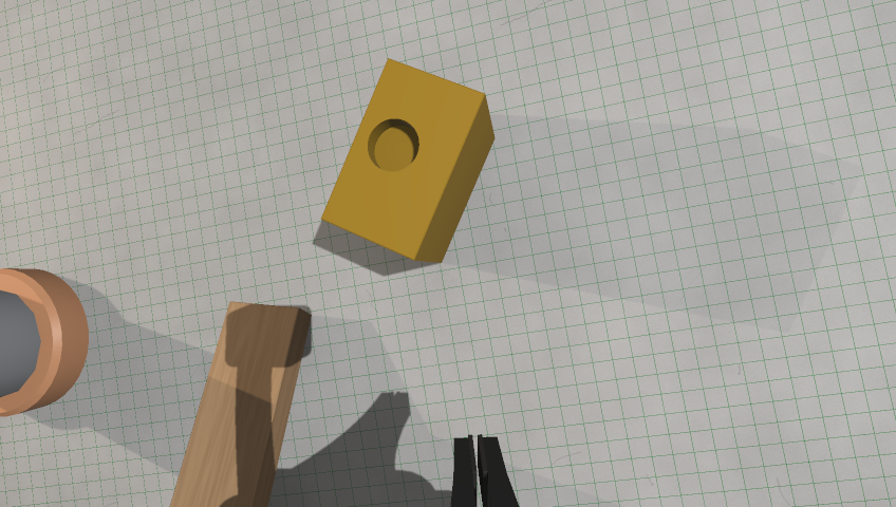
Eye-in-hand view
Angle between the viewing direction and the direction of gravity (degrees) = 10
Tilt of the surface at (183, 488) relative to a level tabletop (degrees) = 19
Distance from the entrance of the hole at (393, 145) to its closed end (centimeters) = 1.0
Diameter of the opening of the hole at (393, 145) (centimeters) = 2.3
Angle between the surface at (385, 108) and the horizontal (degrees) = 0
